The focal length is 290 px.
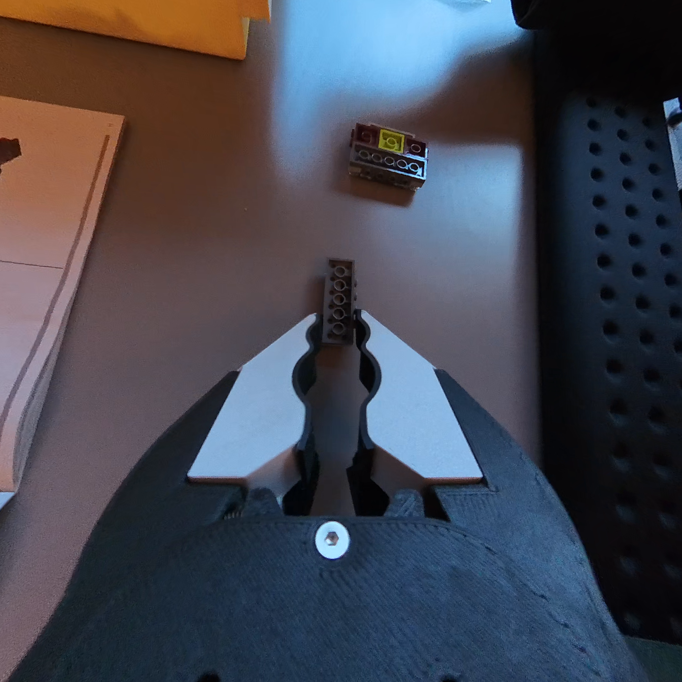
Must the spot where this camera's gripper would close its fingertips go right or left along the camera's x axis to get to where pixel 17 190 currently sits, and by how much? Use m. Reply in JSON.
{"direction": "left", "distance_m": 0.164}

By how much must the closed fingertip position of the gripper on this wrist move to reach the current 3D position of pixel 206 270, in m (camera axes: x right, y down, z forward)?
(-0.071, -0.023, 0.000)

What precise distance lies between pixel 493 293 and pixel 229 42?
0.227m

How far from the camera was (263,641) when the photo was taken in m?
0.040

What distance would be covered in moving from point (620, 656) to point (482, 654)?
0.021 metres

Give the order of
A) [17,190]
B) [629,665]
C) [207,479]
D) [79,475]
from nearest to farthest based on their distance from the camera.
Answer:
[629,665] < [207,479] < [79,475] < [17,190]

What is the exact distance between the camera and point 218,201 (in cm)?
16.3

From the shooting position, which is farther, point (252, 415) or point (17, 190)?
point (17, 190)

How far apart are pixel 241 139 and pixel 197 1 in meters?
0.069

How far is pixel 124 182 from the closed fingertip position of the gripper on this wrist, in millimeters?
139

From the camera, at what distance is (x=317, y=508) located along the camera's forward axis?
0.134 m

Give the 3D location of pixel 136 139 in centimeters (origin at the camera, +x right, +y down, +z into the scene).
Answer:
(-11.8, -11.6, 16.4)

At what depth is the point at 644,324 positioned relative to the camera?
0.538 feet

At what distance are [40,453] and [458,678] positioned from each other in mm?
167

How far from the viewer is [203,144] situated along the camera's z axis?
0.560 feet

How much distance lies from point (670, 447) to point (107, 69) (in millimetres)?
380

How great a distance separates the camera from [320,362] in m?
0.151

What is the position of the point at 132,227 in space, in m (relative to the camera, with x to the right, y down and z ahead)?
(-0.111, -0.060, 0.152)

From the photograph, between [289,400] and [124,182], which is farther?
[124,182]

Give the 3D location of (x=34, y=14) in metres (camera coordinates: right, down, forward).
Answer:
(-0.178, -0.189, 0.166)

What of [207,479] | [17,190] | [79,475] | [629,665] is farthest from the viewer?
[17,190]

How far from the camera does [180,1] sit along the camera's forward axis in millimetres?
159

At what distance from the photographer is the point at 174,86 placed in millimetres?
177

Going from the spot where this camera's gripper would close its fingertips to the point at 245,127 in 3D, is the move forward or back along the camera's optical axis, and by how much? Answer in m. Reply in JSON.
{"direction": "forward", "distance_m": 0.025}

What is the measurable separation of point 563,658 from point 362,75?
286 millimetres

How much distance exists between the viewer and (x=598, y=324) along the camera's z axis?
16.0 cm

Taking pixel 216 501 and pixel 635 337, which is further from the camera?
pixel 635 337
